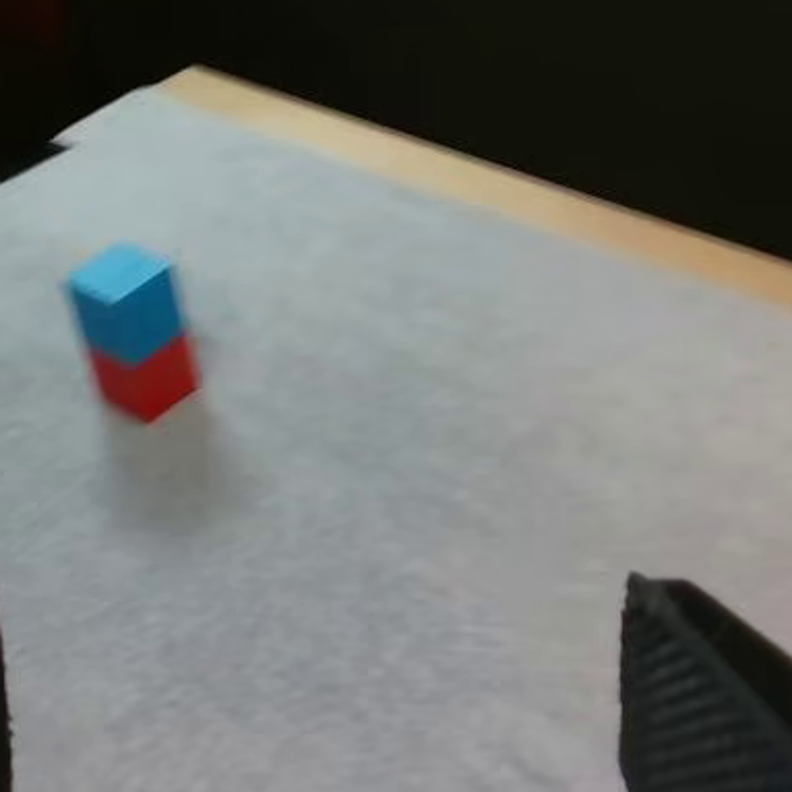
Judging by the image, how wide do you think the blue cube is (cm)? Round it. Digits only. -> 5
Distance of the blue cube from the lens (cm)? Round it. Digits only. -> 60
